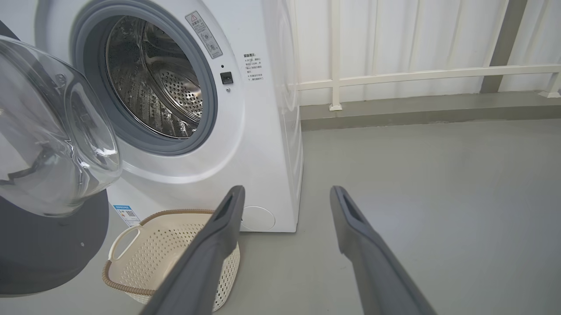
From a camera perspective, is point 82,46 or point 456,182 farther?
point 456,182

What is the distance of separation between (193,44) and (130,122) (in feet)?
0.889

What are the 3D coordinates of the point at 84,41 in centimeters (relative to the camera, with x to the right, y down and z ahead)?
(-38.0, -22.8, 39.6)

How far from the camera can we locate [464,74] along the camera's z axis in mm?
987

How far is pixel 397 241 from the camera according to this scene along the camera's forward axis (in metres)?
0.539

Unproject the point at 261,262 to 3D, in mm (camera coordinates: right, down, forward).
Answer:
(-46, 265, 545)

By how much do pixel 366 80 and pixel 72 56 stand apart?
1.100 m

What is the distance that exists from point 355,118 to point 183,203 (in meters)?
0.905

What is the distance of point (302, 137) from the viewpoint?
1.113m

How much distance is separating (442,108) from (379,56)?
0.397 m

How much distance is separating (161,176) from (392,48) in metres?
1.116

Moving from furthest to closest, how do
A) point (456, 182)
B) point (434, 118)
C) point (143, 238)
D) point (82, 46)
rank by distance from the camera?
point (434, 118)
point (456, 182)
point (143, 238)
point (82, 46)

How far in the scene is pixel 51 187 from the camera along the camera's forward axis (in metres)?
0.249

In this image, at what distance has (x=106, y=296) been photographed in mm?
519

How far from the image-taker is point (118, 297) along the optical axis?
51.3 centimetres

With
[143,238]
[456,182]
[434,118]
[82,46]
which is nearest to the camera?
[82,46]

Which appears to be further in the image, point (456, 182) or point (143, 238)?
point (456, 182)

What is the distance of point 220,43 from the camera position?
1.200 feet

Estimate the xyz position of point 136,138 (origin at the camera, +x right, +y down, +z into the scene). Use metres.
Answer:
(-0.338, -0.046, 0.501)

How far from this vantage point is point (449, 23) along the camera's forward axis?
0.908 m

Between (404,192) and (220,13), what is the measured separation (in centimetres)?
69.1

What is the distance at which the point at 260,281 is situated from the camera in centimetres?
50.3
